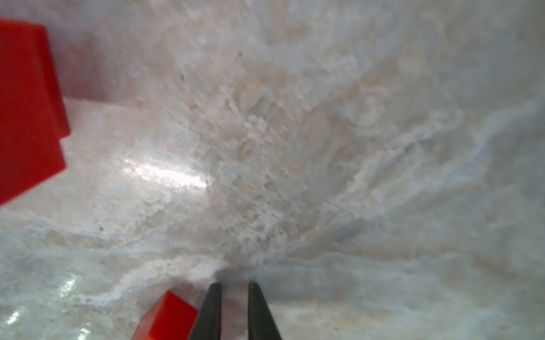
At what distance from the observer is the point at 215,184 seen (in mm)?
77

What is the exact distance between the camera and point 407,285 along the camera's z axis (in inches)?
3.64

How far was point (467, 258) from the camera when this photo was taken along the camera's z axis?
3.41 inches

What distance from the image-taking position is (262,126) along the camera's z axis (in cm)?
6.8

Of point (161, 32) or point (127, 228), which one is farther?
point (127, 228)

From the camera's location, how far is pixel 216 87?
64 millimetres

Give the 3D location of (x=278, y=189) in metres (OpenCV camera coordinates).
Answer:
(0.001, 0.006, 0.077)

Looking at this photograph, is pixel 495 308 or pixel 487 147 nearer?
pixel 487 147

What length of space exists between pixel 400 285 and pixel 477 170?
0.04m

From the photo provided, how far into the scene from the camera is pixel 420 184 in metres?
0.08

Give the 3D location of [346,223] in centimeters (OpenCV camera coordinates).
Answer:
(2.4, 1.7, 8.2)

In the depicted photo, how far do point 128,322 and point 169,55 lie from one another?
125mm

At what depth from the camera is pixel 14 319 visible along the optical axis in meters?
0.12

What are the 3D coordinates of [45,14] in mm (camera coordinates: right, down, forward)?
(-64, -41, 55)

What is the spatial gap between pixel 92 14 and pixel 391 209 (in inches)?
4.07

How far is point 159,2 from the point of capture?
0.06 m

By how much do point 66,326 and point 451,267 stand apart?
0.613 ft

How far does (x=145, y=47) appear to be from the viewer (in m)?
0.06

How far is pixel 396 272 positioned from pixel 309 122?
0.202ft

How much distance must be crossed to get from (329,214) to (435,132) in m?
0.04
